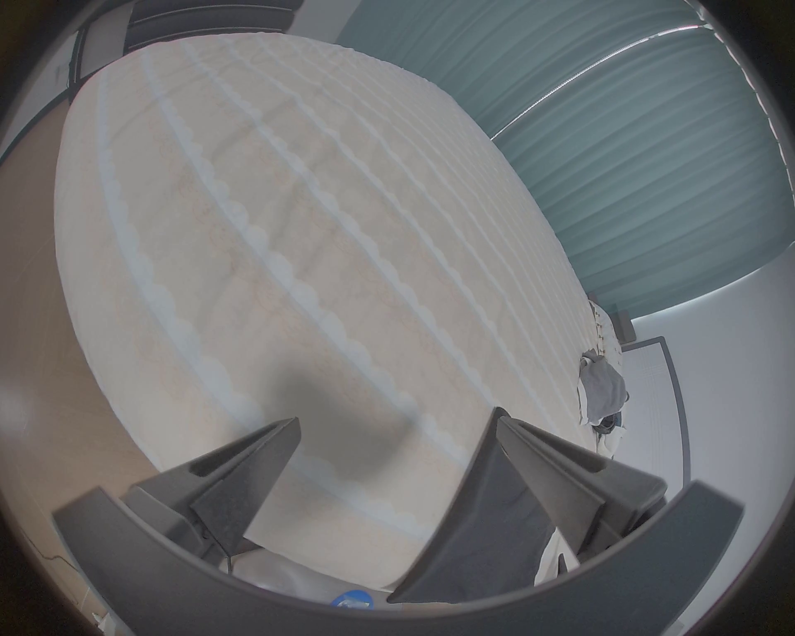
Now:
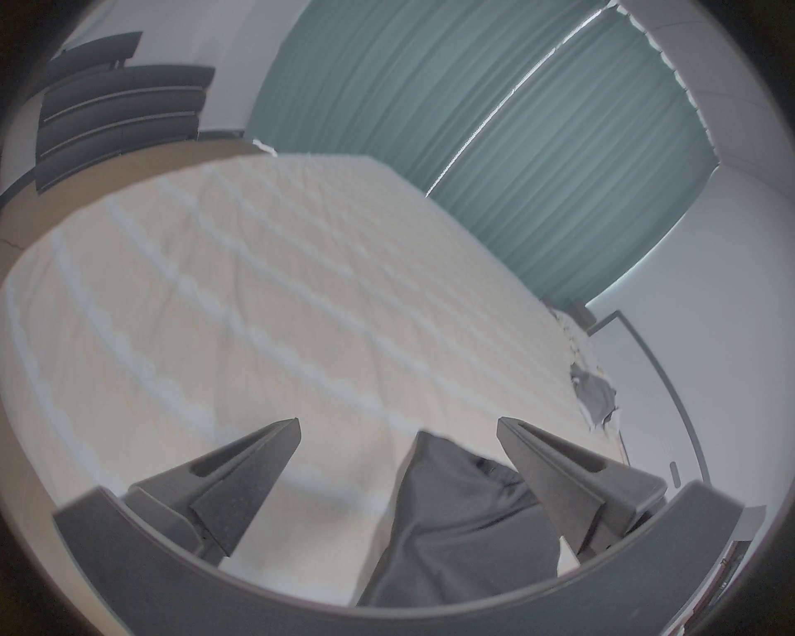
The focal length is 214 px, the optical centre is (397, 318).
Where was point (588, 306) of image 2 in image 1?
[633, 322]
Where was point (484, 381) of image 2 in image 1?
[416, 204]
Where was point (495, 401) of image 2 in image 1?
[421, 227]
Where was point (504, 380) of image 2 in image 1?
[458, 235]
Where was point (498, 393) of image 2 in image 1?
[434, 229]
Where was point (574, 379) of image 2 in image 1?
[585, 359]
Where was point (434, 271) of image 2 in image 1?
[427, 138]
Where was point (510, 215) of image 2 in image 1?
[574, 187]
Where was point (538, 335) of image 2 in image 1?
[555, 287]
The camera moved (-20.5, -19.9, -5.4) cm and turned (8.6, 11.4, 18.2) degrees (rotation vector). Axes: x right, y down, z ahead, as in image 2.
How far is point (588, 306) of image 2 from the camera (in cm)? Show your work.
In image 1: (633, 322)
Lens distortion: too large to triangulate
Estimated depth: about 155.6 cm
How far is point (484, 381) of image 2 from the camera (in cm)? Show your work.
In image 1: (416, 204)
Lens distortion: too large to triangulate
Estimated depth: about 32.0 cm
